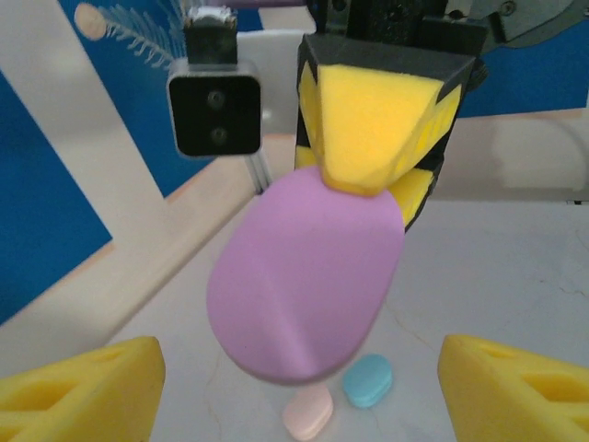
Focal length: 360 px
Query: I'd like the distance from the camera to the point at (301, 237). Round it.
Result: 9 centimetres.
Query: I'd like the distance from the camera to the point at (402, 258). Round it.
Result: 57 centimetres.
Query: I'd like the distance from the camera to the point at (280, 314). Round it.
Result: 8 centimetres.
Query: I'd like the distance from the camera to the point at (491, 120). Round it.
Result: 62 centimetres.
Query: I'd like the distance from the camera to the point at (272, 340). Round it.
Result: 8 centimetres.
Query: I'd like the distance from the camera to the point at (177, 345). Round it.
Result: 54 centimetres.
